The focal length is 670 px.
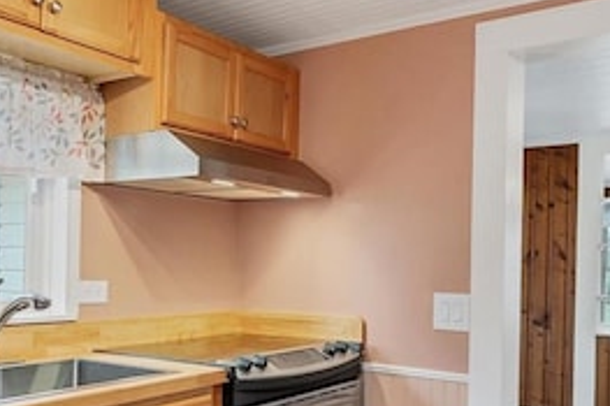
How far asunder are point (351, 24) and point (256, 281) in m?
1.20

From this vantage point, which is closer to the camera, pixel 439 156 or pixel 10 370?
pixel 10 370

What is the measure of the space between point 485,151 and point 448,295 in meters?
0.55

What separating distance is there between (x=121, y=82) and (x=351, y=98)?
965 millimetres

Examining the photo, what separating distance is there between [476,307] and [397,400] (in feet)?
1.66

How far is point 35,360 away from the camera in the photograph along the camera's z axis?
2165 millimetres

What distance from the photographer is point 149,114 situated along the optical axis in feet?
7.83

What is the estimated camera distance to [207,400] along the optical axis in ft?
6.52

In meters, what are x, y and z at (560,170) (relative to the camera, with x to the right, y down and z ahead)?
(1.95, -0.22, 5.23)

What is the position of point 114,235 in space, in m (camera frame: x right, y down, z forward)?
(-0.75, 0.14, 2.60)

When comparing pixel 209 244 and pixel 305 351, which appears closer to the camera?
pixel 305 351

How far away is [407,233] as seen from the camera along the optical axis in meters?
2.68

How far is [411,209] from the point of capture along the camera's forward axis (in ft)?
8.80

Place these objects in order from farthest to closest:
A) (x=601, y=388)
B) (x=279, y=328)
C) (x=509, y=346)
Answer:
(x=601, y=388), (x=279, y=328), (x=509, y=346)

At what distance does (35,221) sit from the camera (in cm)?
243

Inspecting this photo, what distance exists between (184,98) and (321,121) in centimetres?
71

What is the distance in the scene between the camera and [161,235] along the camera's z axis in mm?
2791

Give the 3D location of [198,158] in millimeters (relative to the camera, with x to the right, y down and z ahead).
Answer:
(-364, -140, 2269)

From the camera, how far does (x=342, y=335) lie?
9.10 feet

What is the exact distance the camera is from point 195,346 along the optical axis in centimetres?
258

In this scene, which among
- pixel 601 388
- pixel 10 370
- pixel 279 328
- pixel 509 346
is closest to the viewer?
pixel 10 370

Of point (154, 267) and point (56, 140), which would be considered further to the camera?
point (154, 267)

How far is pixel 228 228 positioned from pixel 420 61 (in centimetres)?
114
